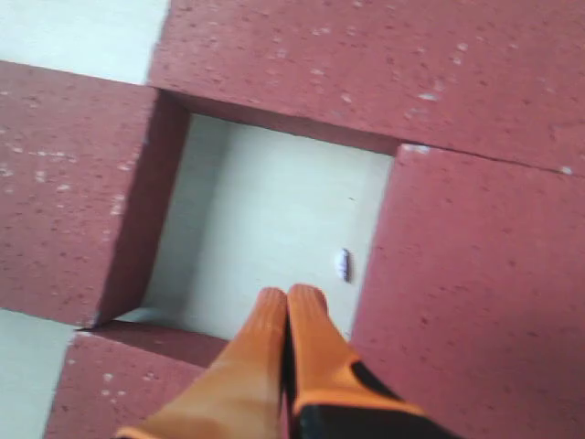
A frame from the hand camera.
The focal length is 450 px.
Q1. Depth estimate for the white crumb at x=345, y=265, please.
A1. 24.4 cm

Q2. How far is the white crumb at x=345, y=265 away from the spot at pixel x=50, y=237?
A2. 14.9 cm

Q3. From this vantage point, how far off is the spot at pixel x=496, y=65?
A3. 19.9 cm

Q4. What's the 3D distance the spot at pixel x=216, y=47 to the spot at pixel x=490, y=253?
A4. 15.6 cm

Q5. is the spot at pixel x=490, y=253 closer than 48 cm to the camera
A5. yes

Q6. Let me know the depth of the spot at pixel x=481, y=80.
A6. 19.9 cm

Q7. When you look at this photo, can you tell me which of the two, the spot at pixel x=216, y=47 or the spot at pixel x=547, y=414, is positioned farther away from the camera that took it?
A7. the spot at pixel x=216, y=47

